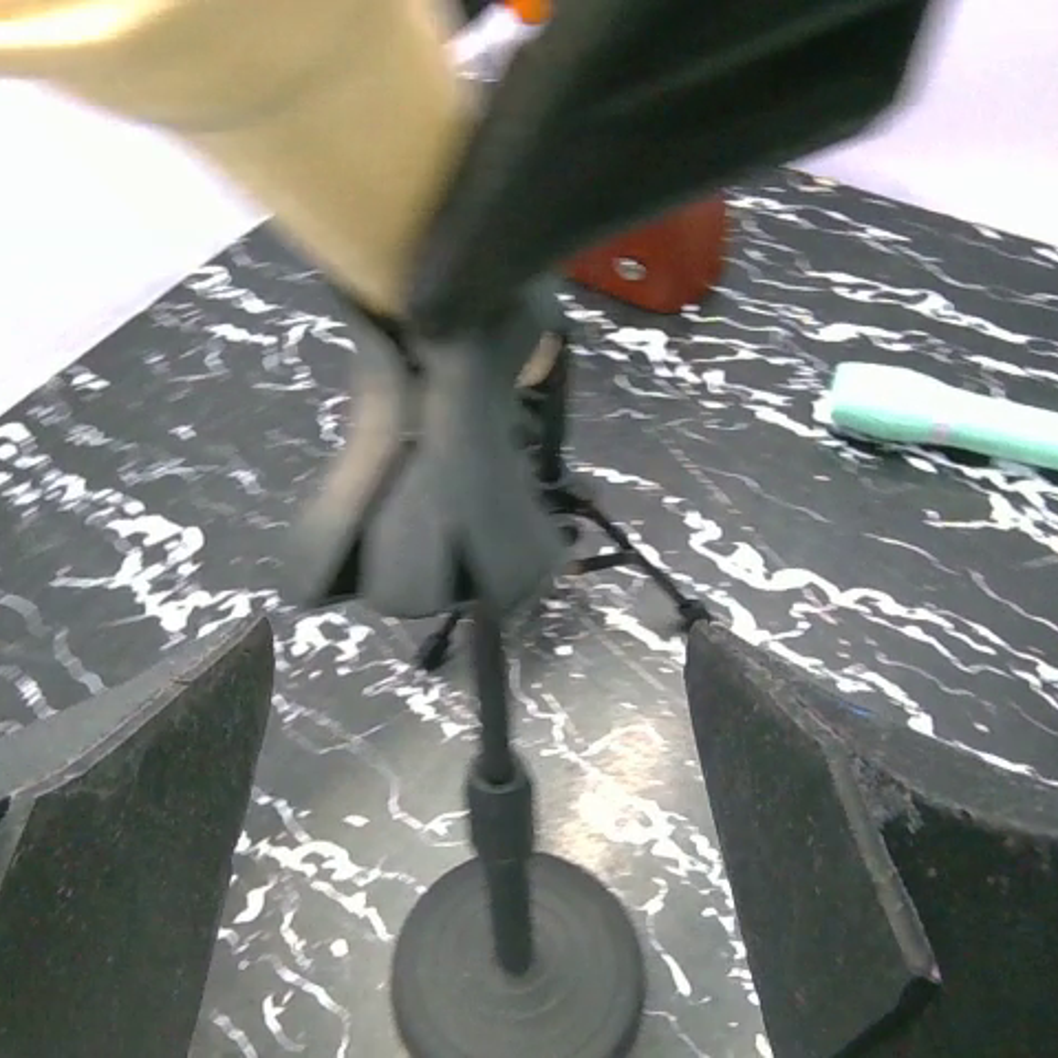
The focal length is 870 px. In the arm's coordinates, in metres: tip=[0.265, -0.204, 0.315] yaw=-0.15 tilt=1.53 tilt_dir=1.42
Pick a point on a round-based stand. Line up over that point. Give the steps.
Round-based stand: pixel (576, 1003)
Going straight down, the gripper lands at: (522, 974)
Gap right in the image ≈ 0.023 m
Gap up in the image ≈ -0.008 m
Image right, in the arm's axes = (cos(yaw), sin(yaw)) = (cos(-0.15), sin(-0.15)) = (0.989, -0.149)
Image up, in the arm's axes = (-sin(yaw), cos(yaw)) = (0.149, 0.989)
Move = gap right × image right + gap up × image up = 0.023 × (0.989, -0.149) + (-0.008) × (0.149, 0.989) = (0.022, -0.011) m
New position = tip + move = (0.265, -0.204) + (0.022, -0.011) = (0.287, -0.215) m
Distance to move = √(0.022² + (-0.011)²) = 0.025 m
Lined up before the move (within 0.02 m)? 0.025 ≥ 0.02, so no
